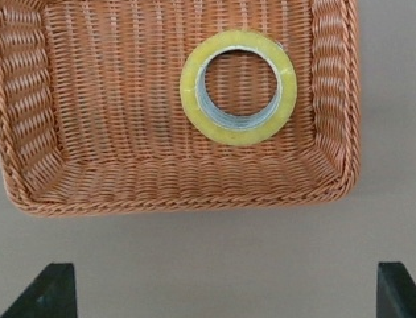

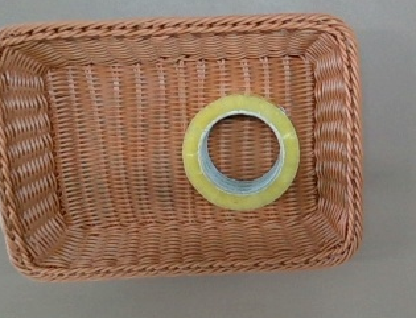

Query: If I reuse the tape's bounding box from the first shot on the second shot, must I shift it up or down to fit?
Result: Down
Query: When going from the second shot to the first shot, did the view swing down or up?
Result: Down
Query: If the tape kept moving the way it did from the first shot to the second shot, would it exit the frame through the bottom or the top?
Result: The bottom
